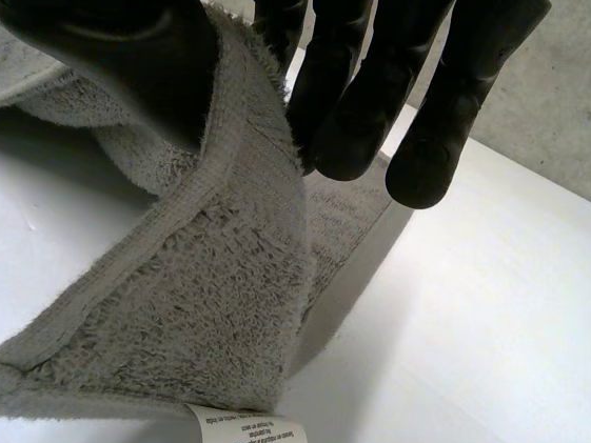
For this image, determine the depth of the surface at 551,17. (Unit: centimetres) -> The estimated depth of the surface at 551,17 from the camera is 55.9 cm.
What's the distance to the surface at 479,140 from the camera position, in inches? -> Looking through the camera, the surface at 479,140 is about 25.9 in away.
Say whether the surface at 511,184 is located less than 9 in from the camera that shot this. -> No
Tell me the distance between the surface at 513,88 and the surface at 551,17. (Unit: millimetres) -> The 3D distance between the surface at 513,88 and the surface at 551,17 comes to 101 mm.
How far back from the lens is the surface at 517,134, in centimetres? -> From where the picture was taken, the surface at 517,134 is about 63.1 cm away.
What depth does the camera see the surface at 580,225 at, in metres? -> The surface at 580,225 is at a depth of 0.532 m.
